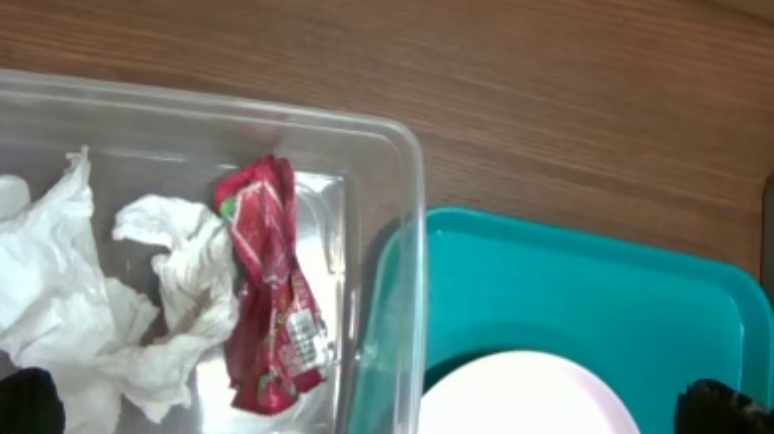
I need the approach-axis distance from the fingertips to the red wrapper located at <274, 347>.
0.197 meters
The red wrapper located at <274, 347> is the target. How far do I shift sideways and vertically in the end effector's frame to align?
Left: 0.052 meters, down: 0.160 meters
